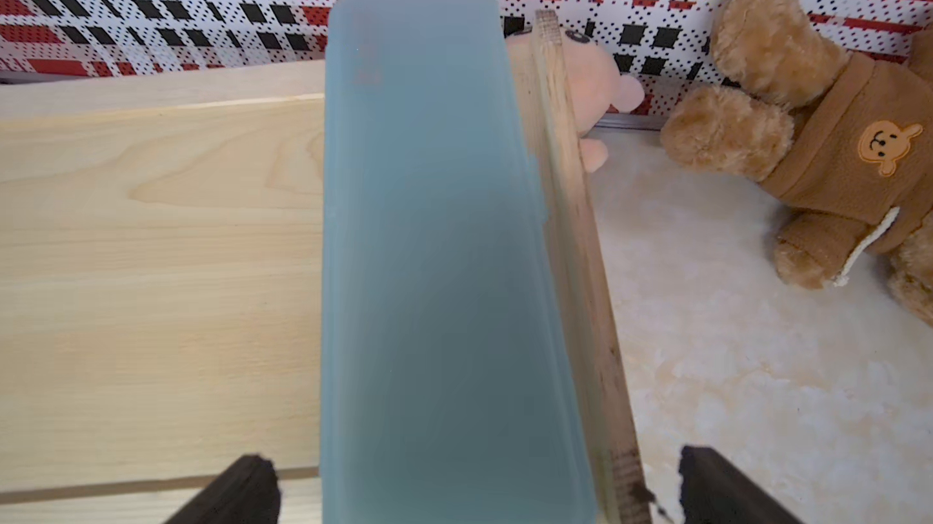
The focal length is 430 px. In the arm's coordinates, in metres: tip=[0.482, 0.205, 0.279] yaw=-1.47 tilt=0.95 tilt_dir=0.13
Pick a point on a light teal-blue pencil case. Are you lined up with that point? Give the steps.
Light teal-blue pencil case: at (437, 295)
Where the gripper would land if it went straight down: (476, 487)
Gap right in the image ≈ -0.014 m
Gap up in the image ≈ 0.055 m
Image right, in the arm's axes = (cos(yaw), sin(yaw)) = (cos(-1.47), sin(-1.47)) = (0.101, -0.995)
Image up, in the arm's axes = (-sin(yaw), cos(yaw)) = (0.995, 0.101)
Move = gap right * image right + gap up * image up = -0.014 * (0.101, -0.995) + 0.055 * (0.995, 0.101) = (0.053, 0.019) m
Target = tip + move = (0.482, 0.205) + (0.053, 0.019) = (0.535, 0.224) m
Distance to move = sqrt(0.053^2 + 0.019^2) = 0.056 m
Lined up (within 0.02 m)? 0.056 >= 0.02, so no
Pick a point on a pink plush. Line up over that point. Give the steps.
Pink plush: at (585, 80)
Where the gripper would land if it went straight down: (476, 487)
Gap right in the image ≈ 0.088 m
Gap up in the image ≈ 0.285 m
Image right, in the arm's axes = (cos(yaw), sin(yaw)) = (cos(-1.47), sin(-1.47)) = (0.101, -0.995)
Image up, in the arm's axes = (-sin(yaw), cos(yaw)) = (0.995, 0.101)
Move = gap right * image right + gap up * image up = 0.088 * (0.101, -0.995) + 0.285 * (0.995, 0.101) = (0.292, -0.059) m
Target = tip + move = (0.482, 0.205) + (0.292, -0.059) = (0.774, 0.146) m
Distance to move = sqrt(0.292^2 + (-0.059)^2) = 0.298 m
Lined up before moving (within 0.02 m)? 0.298 >= 0.02, so no
